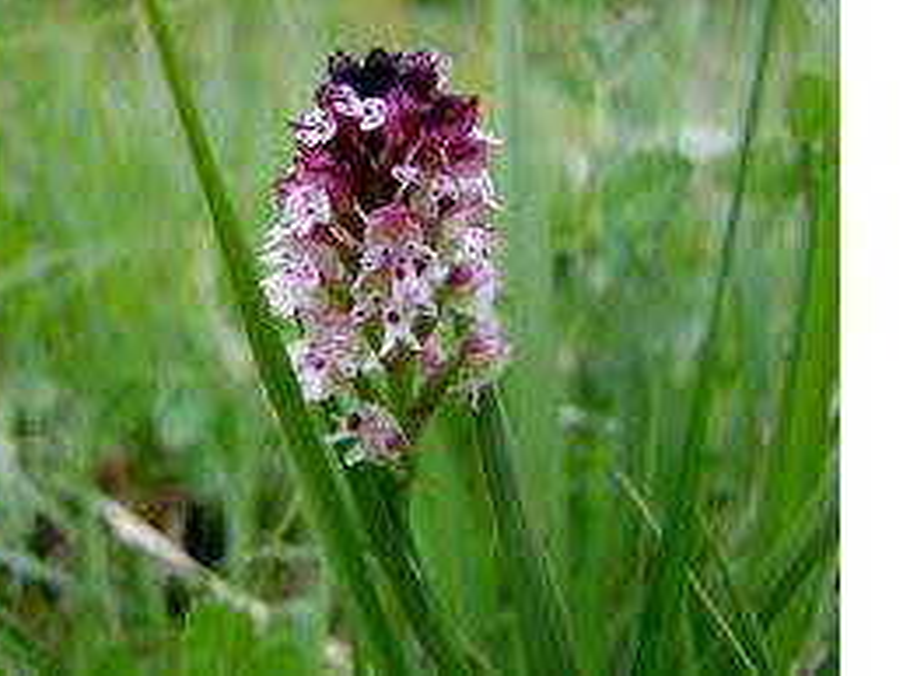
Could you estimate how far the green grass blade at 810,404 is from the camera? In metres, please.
It's about 0.351 m away.
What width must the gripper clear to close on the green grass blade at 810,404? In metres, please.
Just about 0.005 m.
